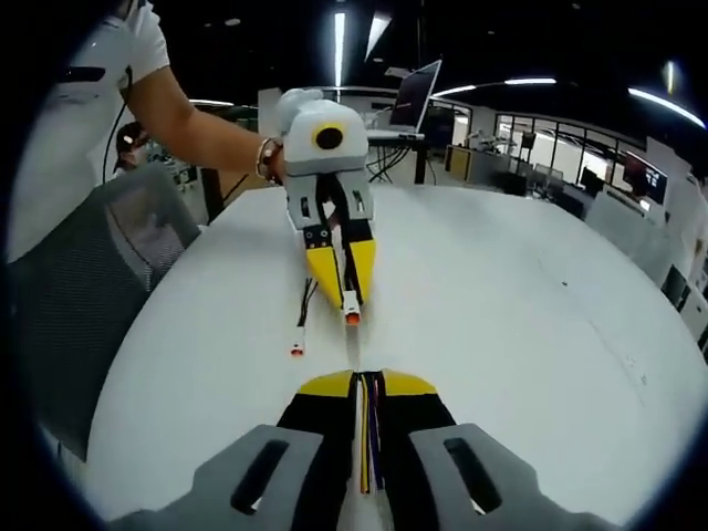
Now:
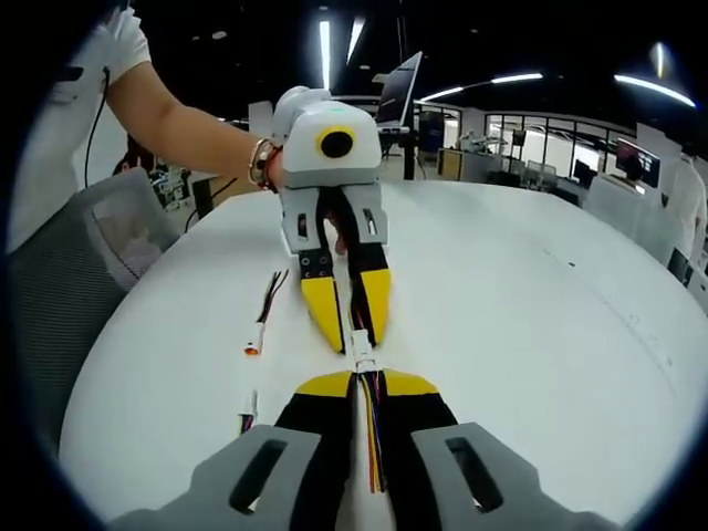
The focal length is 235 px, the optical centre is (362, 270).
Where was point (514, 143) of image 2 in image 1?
[523, 145]
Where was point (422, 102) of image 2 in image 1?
[433, 97]
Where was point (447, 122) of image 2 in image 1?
[457, 118]
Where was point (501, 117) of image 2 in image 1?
[512, 118]
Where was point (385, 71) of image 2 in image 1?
[399, 65]
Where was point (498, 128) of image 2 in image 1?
[508, 129]
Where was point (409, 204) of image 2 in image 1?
[416, 205]
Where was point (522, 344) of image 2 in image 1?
[508, 345]
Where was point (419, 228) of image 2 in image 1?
[428, 236]
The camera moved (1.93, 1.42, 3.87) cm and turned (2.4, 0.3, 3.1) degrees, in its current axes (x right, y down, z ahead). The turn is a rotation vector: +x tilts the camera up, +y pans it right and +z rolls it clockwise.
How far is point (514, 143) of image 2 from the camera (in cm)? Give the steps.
Same point in image 1: (523, 145)
Lens distortion: too large to triangulate
Estimated depth ≈ 333.4 cm
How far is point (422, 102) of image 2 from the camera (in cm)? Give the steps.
Same point in image 1: (433, 97)
Lens distortion: too large to triangulate
Estimated depth ≈ 500.7 cm
